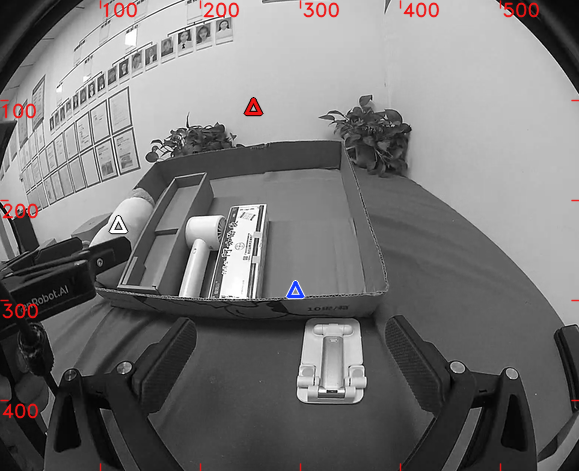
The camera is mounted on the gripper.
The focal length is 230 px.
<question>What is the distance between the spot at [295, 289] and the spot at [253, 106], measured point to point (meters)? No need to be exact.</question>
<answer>1.18 m.</answer>
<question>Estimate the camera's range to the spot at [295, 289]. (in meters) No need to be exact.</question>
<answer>0.30 m.</answer>
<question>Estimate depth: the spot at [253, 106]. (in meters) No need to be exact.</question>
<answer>1.14 m.</answer>
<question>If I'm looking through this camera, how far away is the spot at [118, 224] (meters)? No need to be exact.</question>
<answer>0.29 m.</answer>
